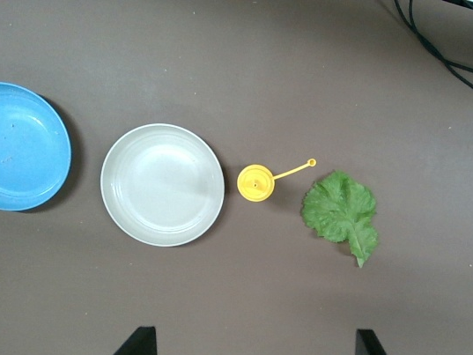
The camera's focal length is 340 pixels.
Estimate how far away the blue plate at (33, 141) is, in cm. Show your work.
Real size ≈ 17.8 cm
Edge pixels: (34, 93), (34, 206)
Size in pixels = 206 - 93 = 113 px
Depth = focal length · real size / size in pixels = 340 · 17.8 / 113 = 53.6 cm
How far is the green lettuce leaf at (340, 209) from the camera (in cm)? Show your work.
Real size ≈ 14.4 cm
Edge pixels: (311, 187), (377, 237)
Size in pixels = √((377 - 311)² + (237 - 187)²) = 83 px
Depth = focal length · real size / size in pixels = 340 · 14.4 / 83 = 59.0 cm
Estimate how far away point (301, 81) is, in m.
0.559
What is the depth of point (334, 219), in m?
0.579
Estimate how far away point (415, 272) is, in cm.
61.5
